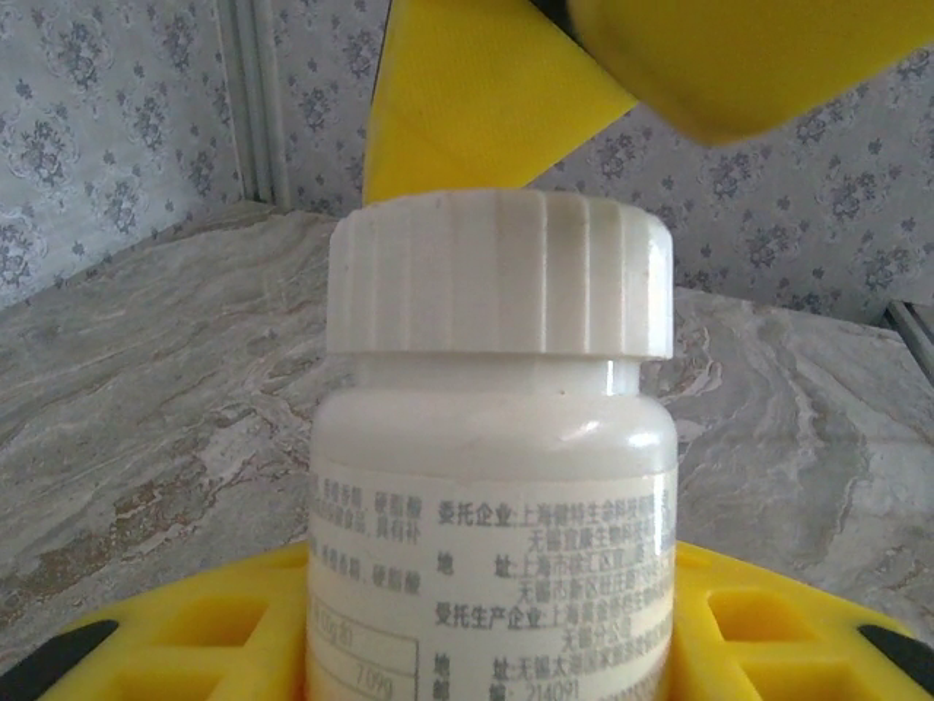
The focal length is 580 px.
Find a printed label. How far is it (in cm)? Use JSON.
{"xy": [472, 590], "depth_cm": 4.9}
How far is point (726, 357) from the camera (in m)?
0.474
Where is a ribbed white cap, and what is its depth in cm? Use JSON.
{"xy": [469, 270], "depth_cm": 5.2}
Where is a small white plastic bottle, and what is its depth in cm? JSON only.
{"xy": [493, 466], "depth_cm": 5.0}
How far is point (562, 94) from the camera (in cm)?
11.3
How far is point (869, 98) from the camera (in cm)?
51.1
